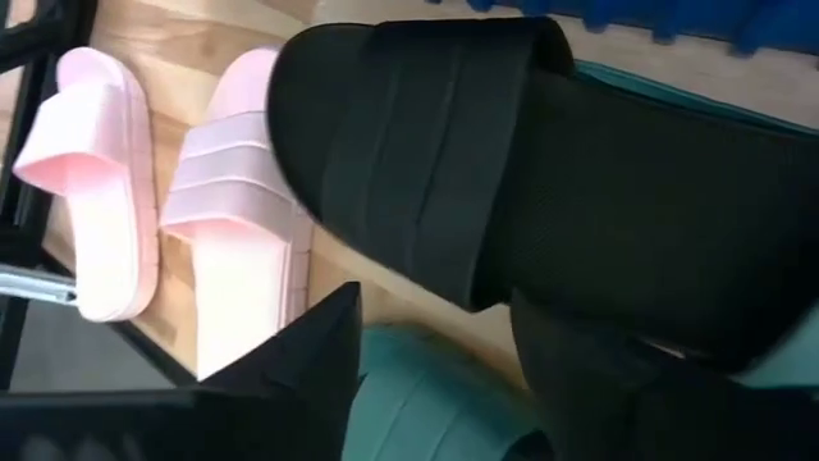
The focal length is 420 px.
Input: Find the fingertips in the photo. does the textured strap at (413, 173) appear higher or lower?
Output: In the photo, the textured strap at (413, 173) appears higher than the fingertips.
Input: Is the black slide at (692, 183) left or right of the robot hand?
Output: Pretty sure it's right.
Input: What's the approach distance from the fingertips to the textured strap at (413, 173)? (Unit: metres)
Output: Looks like 0.053 metres.
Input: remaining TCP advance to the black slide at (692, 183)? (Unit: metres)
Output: I'd say 0.043 metres.
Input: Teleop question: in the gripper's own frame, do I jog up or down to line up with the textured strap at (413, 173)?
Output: It's up.
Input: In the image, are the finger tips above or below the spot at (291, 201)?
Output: The finger tips appear below the spot at (291, 201) in the image.
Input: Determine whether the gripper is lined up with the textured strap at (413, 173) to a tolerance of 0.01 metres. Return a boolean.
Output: False
